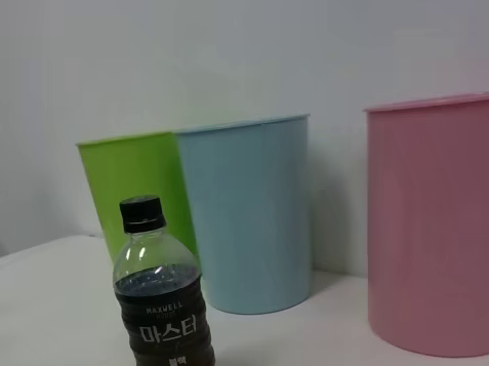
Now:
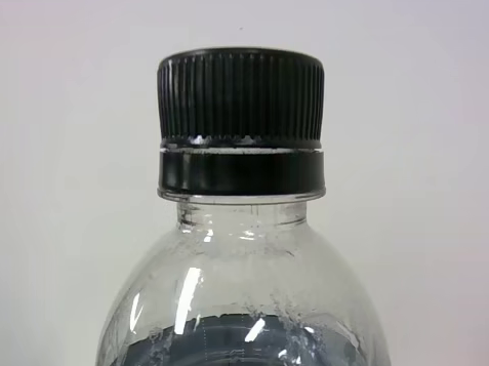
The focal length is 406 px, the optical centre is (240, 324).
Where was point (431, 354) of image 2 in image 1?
[425, 51]
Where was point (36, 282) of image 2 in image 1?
[37, 49]
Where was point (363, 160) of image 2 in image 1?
out of view
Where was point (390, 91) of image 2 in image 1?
out of view
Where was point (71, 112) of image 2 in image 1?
out of view
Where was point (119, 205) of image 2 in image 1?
out of view
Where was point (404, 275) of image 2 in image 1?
out of view
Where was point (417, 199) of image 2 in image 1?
out of view
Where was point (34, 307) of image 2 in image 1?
[32, 84]
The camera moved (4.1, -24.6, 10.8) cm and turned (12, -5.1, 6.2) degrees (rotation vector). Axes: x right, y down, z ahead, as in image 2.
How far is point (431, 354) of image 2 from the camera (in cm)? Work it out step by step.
Same point in image 1: (425, 51)
Lens distortion: too large to triangulate
Depth by eye ~ 35.2 cm
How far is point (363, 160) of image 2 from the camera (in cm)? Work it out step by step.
Same point in image 1: out of view, so can't triangulate
Depth by eye ~ 33.0 cm
